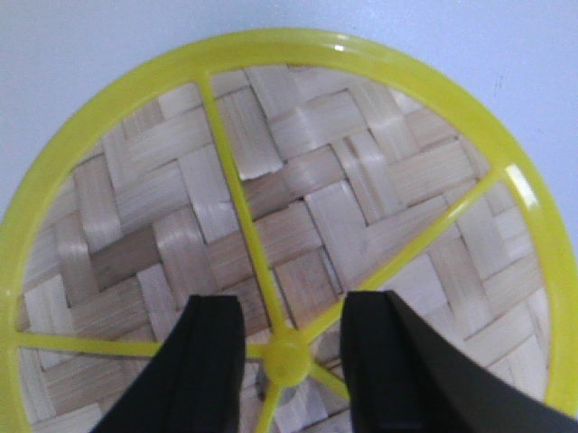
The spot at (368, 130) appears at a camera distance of 15.5 centimetres.
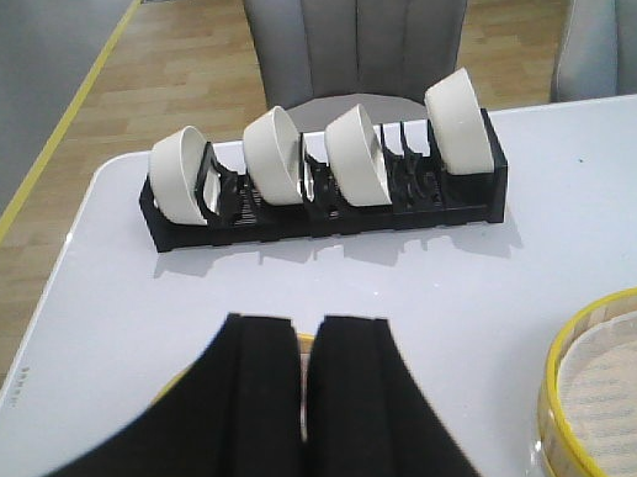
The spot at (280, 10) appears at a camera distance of 133.4 centimetres.
